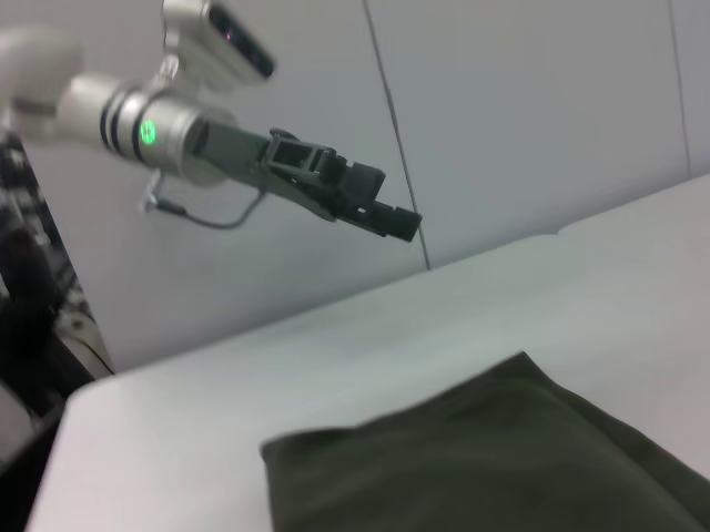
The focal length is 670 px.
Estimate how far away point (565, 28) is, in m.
0.838
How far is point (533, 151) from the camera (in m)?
0.865
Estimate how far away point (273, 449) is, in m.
0.526
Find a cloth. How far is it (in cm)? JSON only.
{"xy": [504, 453], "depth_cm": 43.1}
